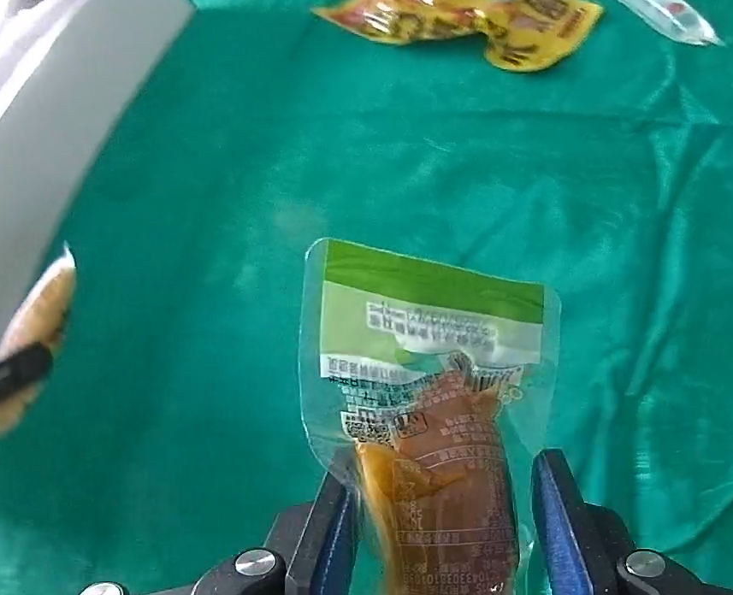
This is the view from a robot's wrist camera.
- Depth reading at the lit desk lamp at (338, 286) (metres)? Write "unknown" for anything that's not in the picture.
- unknown
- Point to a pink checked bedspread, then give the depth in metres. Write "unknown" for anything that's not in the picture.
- unknown
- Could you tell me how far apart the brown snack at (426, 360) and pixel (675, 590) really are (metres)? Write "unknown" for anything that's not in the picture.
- 0.069 m
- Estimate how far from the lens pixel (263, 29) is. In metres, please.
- 0.368 m
